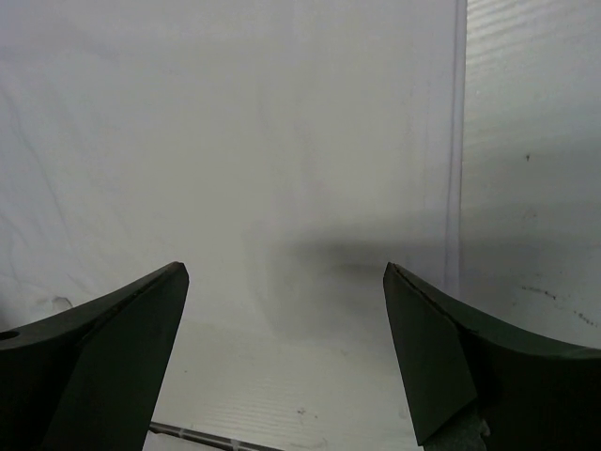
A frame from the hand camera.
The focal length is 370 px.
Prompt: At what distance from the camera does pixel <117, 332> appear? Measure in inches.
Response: Around 3.7 inches.

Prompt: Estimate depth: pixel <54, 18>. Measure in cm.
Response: Estimated at 24.7 centimeters.

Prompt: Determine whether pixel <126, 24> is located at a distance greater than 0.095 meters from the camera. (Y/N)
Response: Y

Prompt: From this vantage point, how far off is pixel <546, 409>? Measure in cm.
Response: Around 5.7 centimeters.

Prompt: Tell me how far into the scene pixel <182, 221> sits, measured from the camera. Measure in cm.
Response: Maybe 25.9 centimeters.

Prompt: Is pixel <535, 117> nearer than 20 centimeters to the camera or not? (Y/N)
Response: Y

